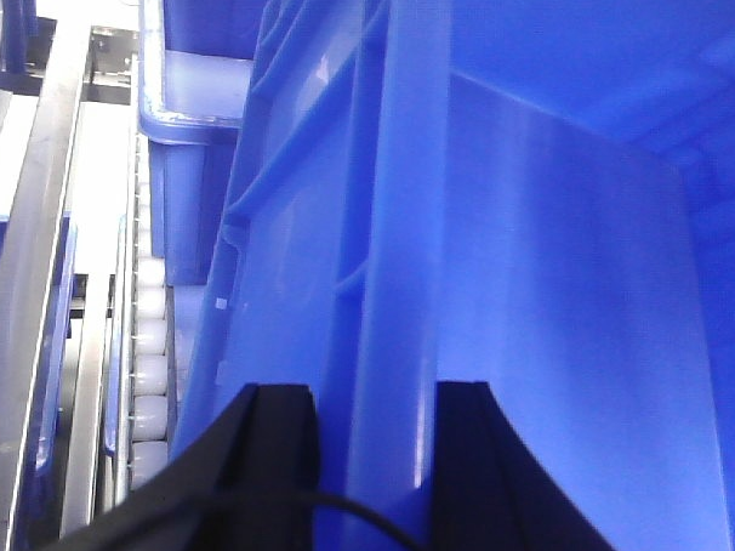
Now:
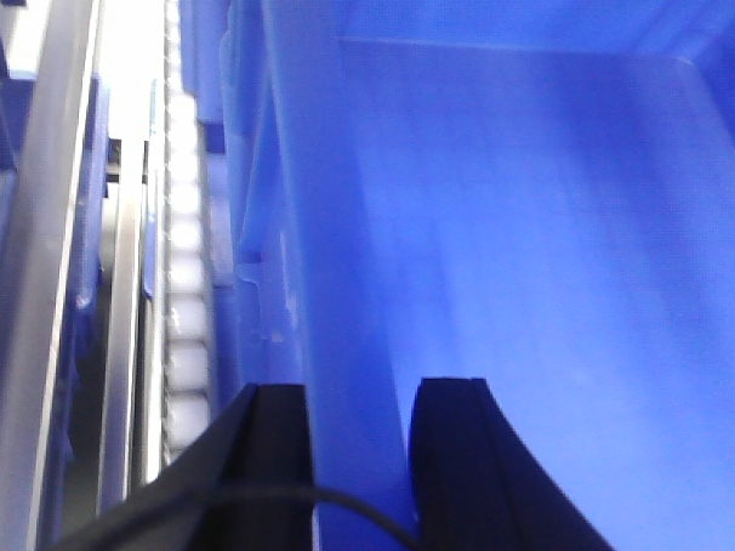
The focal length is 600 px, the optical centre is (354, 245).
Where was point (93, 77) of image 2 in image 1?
[64, 216]
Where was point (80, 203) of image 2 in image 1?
[44, 344]
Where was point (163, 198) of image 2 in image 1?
[128, 339]
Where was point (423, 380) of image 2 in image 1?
on the gripper
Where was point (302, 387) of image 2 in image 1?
on the gripper
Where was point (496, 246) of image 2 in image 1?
hidden
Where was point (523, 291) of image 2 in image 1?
hidden
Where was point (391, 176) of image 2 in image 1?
hidden
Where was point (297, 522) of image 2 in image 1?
on the gripper
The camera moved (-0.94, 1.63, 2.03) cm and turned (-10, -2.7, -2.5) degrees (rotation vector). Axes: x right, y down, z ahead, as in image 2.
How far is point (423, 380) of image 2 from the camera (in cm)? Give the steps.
Match in image 1: it moves with the camera, so can't triangulate
Depth by eye ~ 10.2 cm
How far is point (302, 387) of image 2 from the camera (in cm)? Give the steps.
Match in image 1: it moves with the camera, so can't triangulate
Depth by eye ~ 10.7 cm
